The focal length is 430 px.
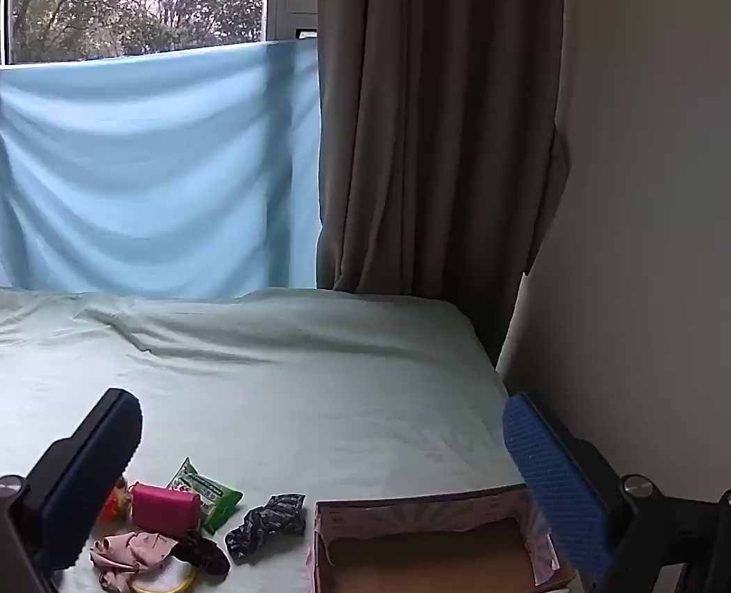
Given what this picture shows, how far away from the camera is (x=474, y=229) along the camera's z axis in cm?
98.1

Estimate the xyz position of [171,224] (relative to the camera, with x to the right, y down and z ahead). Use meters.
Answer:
(-0.512, -0.188, 1.043)

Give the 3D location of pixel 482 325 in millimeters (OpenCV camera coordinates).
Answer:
(303, 77, 1080)

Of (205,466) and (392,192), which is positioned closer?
(205,466)

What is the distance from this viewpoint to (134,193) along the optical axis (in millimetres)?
982

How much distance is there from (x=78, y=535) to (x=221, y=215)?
1.072 meters

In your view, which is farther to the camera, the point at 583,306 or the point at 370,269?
the point at 370,269

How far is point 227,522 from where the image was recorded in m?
0.507

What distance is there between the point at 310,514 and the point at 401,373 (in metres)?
0.327

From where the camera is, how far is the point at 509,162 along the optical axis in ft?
2.913

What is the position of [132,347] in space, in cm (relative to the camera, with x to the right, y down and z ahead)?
(-46.4, 10.9, 76.7)

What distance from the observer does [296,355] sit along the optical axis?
2.631 feet

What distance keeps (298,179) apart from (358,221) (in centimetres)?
25.9

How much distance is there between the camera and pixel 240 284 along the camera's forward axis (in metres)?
1.169

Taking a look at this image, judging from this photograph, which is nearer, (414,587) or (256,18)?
(414,587)

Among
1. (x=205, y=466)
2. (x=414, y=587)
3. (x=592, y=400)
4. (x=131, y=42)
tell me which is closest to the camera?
(x=414, y=587)

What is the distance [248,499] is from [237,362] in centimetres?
29.1

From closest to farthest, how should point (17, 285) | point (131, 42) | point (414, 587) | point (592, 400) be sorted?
point (414, 587) < point (592, 400) < point (131, 42) < point (17, 285)

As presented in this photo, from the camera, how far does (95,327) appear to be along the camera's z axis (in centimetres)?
79.2

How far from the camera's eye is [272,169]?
3.350 ft

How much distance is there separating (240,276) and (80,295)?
0.447 meters

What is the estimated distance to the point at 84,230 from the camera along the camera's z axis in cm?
100.2

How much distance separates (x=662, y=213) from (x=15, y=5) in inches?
61.29
